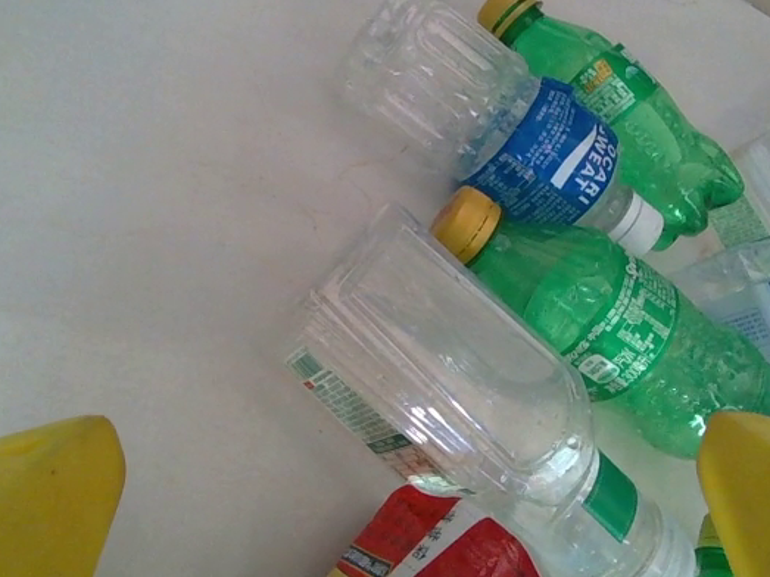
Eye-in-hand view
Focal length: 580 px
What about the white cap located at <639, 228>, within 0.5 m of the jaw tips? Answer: Yes
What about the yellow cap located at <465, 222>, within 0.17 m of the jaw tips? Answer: Yes
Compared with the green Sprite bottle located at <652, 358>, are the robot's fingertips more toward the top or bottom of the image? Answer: Bottom
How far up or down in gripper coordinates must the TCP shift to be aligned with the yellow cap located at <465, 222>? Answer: Down 0.021 m
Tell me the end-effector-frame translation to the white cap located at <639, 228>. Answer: Right 0.106 m, down 0.041 m and forward 0.167 m
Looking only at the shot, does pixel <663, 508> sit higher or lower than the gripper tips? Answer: Lower
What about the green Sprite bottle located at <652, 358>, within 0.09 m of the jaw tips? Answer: No
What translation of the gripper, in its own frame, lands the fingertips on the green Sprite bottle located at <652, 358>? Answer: Right 0.092 m, down 0.064 m and forward 0.103 m
